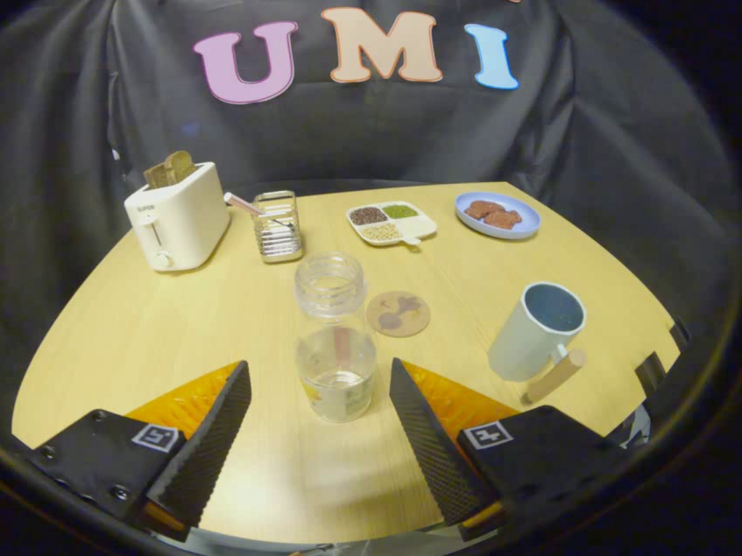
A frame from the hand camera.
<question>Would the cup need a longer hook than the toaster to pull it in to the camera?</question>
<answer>No.</answer>
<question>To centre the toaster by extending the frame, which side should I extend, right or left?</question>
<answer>Left.</answer>
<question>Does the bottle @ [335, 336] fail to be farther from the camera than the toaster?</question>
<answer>Yes.</answer>
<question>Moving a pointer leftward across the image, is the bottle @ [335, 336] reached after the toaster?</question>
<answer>No.</answer>
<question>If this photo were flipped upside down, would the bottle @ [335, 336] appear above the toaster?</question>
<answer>Yes.</answer>
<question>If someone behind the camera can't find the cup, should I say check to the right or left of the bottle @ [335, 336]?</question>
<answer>Right.</answer>
